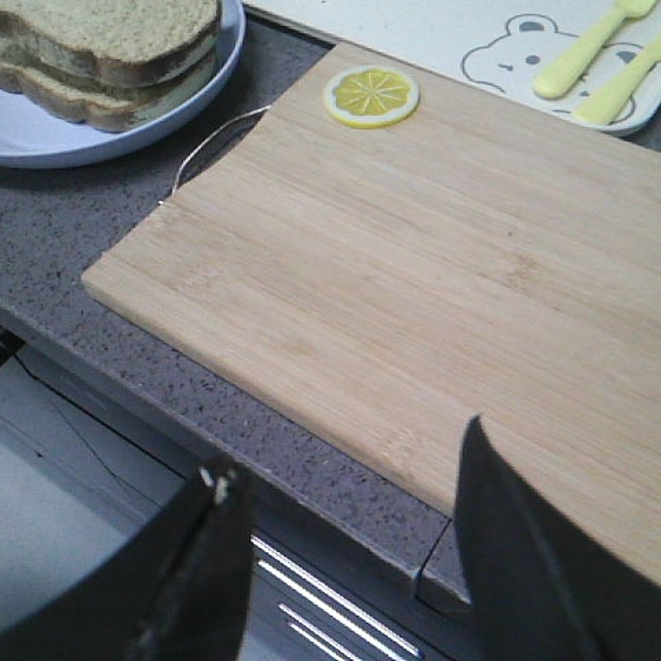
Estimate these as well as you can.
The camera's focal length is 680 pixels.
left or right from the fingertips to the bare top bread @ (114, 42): left
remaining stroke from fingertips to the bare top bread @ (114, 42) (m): 0.332
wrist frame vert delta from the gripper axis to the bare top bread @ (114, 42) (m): 0.080 up
